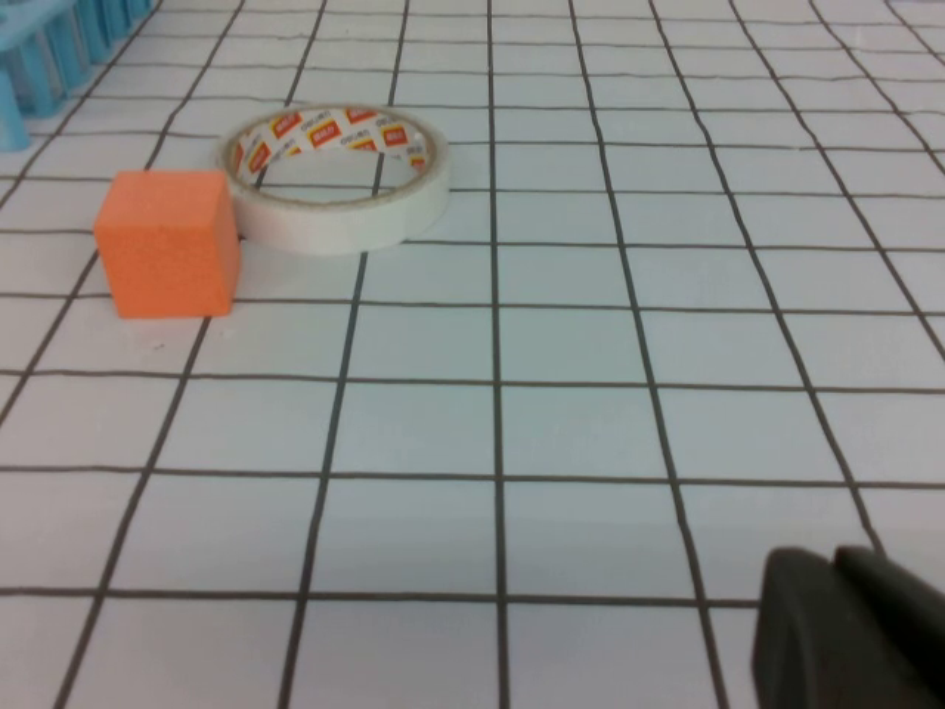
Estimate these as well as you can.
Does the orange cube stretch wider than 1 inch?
yep
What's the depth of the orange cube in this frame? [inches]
10.5 inches
